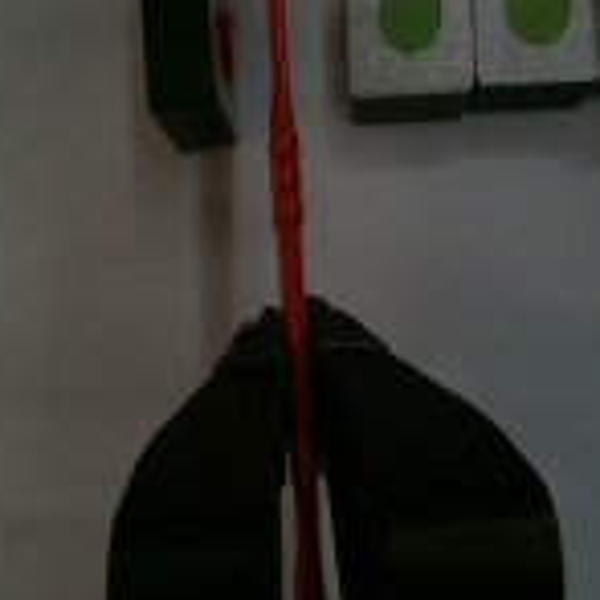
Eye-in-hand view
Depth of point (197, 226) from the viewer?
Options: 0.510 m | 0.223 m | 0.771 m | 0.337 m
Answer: 0.223 m
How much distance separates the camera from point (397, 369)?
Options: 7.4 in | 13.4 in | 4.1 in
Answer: 4.1 in
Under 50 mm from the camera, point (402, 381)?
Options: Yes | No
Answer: No
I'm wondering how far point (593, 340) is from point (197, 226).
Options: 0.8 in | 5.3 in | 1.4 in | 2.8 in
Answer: 5.3 in
